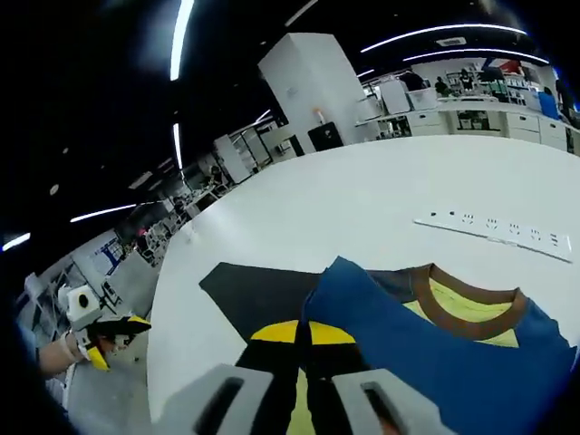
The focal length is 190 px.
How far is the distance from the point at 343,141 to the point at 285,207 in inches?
86.41

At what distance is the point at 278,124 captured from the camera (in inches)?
122.15

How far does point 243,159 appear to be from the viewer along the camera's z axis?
5.684 metres

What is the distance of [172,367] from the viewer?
21.3 cm

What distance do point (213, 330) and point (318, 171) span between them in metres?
0.676

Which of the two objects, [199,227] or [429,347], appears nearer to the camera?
[429,347]

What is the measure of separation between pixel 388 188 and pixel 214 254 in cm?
50.2

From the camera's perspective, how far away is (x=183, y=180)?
4931mm

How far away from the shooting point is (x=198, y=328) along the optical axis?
28.0 centimetres

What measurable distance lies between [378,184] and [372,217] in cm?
14.4

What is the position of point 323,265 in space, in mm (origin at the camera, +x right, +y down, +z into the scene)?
(34, 51, 287)

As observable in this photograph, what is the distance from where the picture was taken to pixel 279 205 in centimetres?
61.2

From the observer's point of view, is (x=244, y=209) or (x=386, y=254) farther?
(x=244, y=209)

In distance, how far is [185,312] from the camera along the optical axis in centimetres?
33.9

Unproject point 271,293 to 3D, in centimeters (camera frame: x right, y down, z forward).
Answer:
(-4.5, 9.4, 28.5)

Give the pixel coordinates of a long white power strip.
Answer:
(493,228)

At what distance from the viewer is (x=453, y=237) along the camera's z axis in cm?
20.2

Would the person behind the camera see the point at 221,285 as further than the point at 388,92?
No
